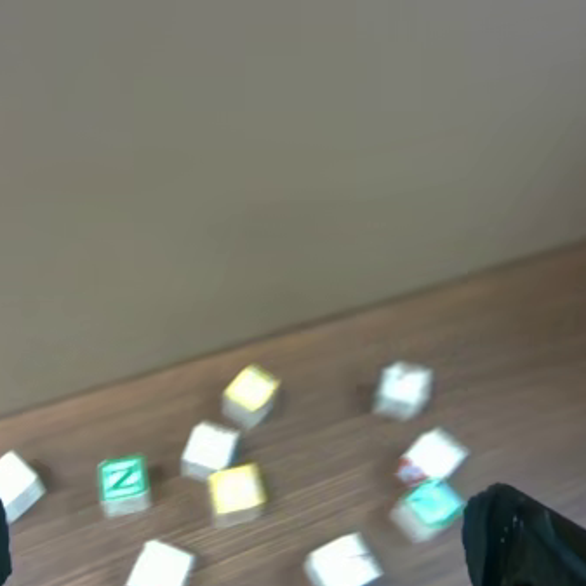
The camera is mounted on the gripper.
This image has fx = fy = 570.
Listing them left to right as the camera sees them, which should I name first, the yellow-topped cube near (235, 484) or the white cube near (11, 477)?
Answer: the white cube
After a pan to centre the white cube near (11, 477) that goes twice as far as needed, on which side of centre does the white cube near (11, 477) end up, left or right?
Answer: right
